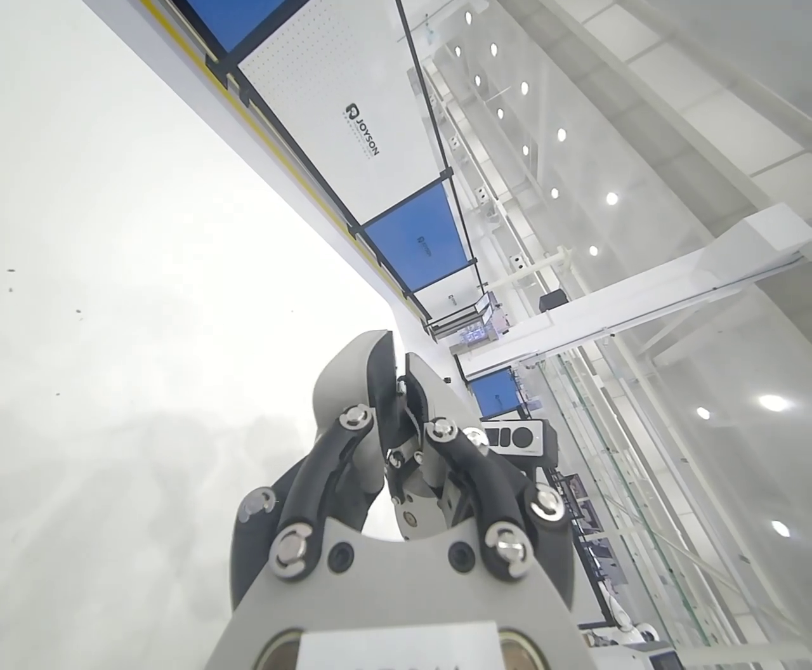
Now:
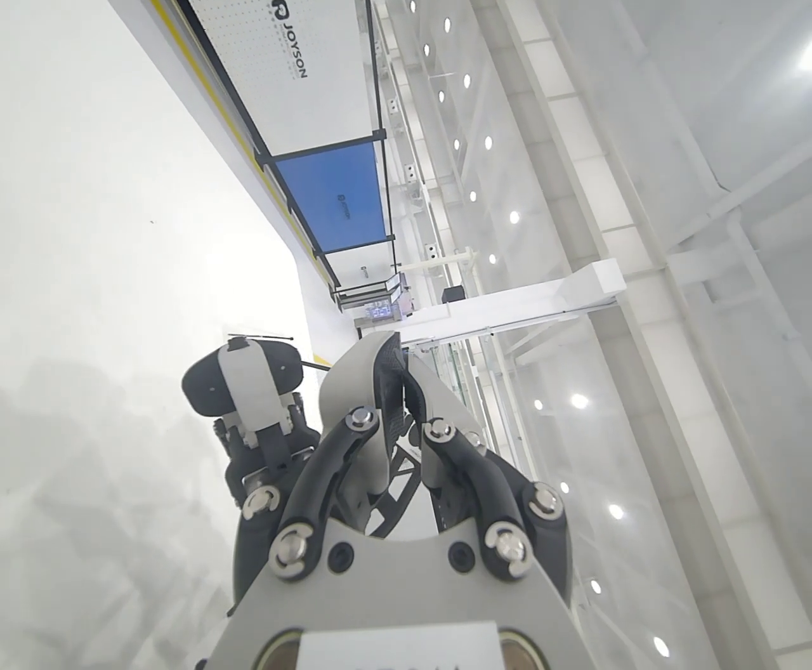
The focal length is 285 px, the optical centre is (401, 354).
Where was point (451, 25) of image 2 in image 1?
[497, 47]
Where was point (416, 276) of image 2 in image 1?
[506, 291]
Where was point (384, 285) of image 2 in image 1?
[474, 308]
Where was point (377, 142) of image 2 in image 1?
[445, 180]
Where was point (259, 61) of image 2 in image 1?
[339, 155]
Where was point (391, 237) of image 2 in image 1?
[472, 261]
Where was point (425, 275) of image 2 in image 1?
[515, 288]
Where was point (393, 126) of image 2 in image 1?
[458, 159]
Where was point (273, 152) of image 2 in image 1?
[361, 221]
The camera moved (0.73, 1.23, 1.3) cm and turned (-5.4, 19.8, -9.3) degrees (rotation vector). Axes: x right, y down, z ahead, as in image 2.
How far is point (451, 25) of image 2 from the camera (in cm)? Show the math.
Match in image 1: (497, 47)
Lens distortion: small
Corrected for the turn = (497, 47) rotated by (5.4, -19.8, 9.3) degrees = (451, 27)
Parallax in y = 27 - 25 = 2 px, too small to triangulate
Estimated depth ~ 438.0 cm
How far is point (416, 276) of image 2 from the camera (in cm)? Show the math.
Match in image 1: (506, 291)
Lens distortion: small
Corrected for the turn = (506, 291) rotated by (5.4, -19.8, 9.3) degrees = (415, 277)
Parallax in x = 415 - 416 = -1 px, too small to triangulate
Estimated depth ~ 492.6 cm
